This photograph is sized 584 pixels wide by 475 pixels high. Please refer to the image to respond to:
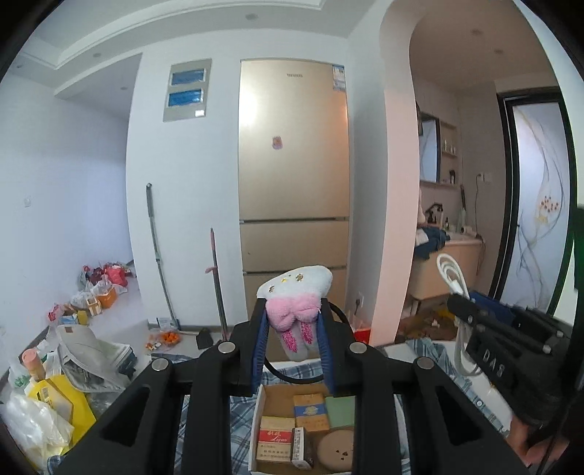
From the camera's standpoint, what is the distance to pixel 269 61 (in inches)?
31.87

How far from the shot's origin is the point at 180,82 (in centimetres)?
115.7

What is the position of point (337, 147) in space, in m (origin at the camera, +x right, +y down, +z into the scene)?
(0.216, -0.469, 0.972)

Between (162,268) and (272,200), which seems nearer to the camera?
(272,200)

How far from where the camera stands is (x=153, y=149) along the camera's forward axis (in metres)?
1.27

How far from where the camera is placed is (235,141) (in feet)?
4.46

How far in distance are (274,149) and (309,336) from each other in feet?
3.14

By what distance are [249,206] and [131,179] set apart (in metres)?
1.08

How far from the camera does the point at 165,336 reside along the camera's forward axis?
149.4 cm

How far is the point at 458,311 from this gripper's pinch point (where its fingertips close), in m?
0.14

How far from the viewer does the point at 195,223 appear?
4.781 ft

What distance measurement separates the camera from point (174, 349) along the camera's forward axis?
4.581ft

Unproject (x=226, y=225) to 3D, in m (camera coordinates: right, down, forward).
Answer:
(-0.452, -0.146, 1.493)

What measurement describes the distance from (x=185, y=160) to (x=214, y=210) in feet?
1.35

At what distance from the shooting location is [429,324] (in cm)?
165.8

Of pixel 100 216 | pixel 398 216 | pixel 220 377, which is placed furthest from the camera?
pixel 100 216

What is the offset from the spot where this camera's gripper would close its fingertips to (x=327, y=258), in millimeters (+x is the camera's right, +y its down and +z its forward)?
(177, 24, 967)

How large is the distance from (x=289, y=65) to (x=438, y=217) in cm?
158.5

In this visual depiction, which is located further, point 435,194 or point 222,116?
point 435,194

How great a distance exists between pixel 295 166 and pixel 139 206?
3.926ft

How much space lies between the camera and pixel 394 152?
1.09 meters

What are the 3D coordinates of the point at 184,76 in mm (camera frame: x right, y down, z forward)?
(-791, -1247, 1146)

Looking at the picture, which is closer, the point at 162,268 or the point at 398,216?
the point at 398,216

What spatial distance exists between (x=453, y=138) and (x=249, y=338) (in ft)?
7.74

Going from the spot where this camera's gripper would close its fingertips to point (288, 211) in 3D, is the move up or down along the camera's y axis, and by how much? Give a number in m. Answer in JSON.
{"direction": "up", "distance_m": 0.193}

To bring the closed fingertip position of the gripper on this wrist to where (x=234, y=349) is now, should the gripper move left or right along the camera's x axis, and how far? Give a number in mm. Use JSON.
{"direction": "left", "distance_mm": 20}

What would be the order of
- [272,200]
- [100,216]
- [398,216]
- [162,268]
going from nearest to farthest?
[272,200], [398,216], [162,268], [100,216]
